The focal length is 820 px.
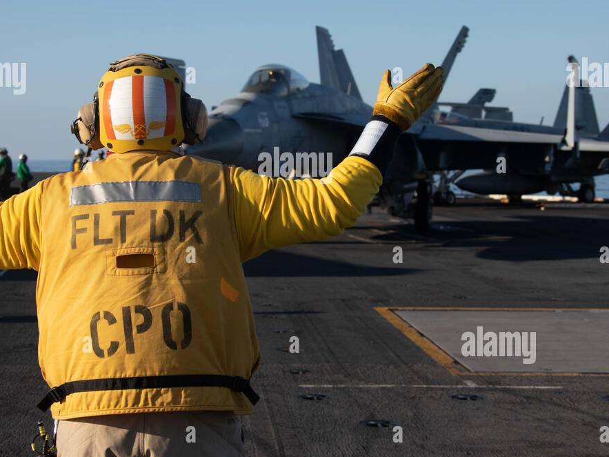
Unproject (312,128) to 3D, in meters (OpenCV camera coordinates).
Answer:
(0.18, -2.34, 19.05)

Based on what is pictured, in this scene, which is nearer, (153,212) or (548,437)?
(153,212)

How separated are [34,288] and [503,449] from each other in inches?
341

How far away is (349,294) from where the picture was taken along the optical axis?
1240 cm

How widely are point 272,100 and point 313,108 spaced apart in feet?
3.93

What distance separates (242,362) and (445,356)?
602 centimetres

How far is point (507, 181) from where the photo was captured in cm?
3718

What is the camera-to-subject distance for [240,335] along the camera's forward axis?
2.81 metres

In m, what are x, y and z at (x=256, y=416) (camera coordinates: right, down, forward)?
(-0.38, 1.46, 6.41)

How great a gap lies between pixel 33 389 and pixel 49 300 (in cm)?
458

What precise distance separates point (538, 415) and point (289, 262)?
993 cm

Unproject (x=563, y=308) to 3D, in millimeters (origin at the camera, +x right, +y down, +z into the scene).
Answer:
(3634, 1114, 11584)

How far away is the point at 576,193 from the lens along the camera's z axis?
1626 inches

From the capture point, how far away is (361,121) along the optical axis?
65.1ft

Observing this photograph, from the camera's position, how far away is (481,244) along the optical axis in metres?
20.2

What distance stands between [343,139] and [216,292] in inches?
678

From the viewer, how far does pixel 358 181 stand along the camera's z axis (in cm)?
278

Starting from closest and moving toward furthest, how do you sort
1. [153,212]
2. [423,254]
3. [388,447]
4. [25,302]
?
1. [153,212]
2. [388,447]
3. [25,302]
4. [423,254]

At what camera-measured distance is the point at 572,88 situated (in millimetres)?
22926

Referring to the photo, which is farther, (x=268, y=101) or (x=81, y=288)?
(x=268, y=101)

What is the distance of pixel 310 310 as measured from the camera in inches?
433

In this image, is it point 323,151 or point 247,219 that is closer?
point 247,219

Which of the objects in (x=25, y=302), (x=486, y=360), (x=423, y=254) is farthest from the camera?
(x=423, y=254)
